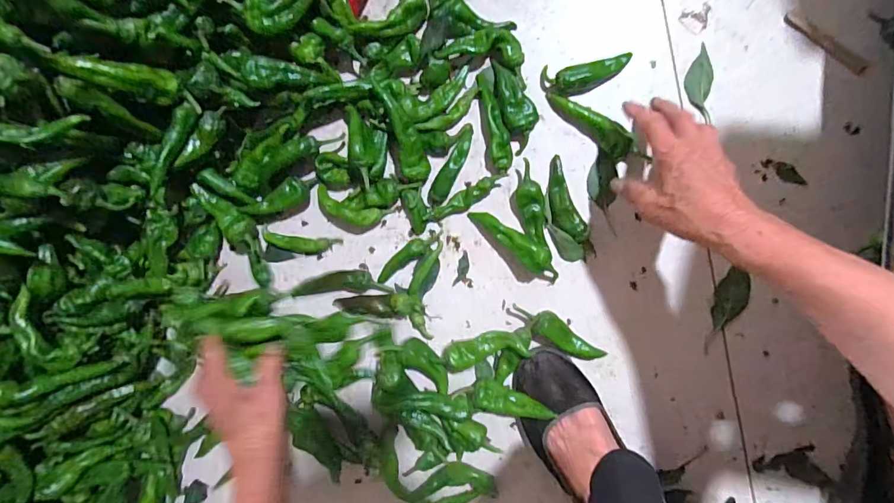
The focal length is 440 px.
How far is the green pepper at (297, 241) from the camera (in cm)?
49.8
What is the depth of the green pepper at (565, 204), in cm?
46.8
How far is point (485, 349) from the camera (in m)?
0.475
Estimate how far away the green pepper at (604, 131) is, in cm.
45.4
